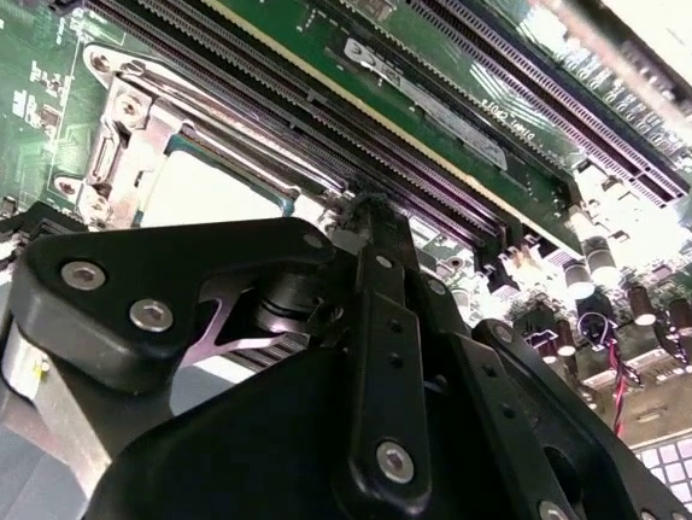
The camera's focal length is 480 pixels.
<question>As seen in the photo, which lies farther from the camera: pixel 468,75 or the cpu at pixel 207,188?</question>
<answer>My answer is the cpu at pixel 207,188.</answer>
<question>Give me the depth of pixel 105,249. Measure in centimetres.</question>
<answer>I'd say 8.2 cm.</answer>
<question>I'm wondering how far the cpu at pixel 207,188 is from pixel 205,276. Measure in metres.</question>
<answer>Around 0.071 m, point to point.</answer>
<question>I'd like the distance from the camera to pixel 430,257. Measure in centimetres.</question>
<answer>It's 16.9 cm away.</answer>
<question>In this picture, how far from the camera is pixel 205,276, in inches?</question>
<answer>3.5 in, roughly.</answer>
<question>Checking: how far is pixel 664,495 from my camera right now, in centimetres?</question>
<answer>Roughly 8.8 cm from the viewpoint.</answer>
